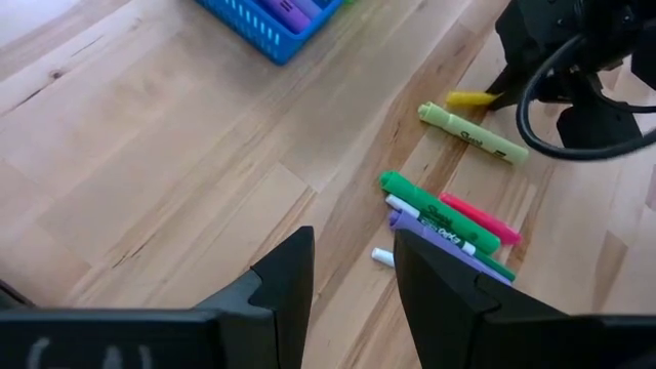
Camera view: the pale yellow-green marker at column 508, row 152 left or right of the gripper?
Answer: right
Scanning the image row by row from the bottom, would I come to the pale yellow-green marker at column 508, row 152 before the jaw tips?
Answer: no
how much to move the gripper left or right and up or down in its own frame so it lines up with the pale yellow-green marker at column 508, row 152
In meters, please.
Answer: 0.167 to the right and 0.024 down
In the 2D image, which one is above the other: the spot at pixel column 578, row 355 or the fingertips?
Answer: the fingertips
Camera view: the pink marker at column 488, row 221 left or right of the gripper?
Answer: right
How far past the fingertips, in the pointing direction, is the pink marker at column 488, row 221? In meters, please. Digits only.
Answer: 0.180
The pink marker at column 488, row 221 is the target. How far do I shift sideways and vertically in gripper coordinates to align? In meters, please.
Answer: 0.135 to the right and 0.079 down
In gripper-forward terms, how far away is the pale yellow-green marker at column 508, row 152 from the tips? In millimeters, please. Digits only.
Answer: 225
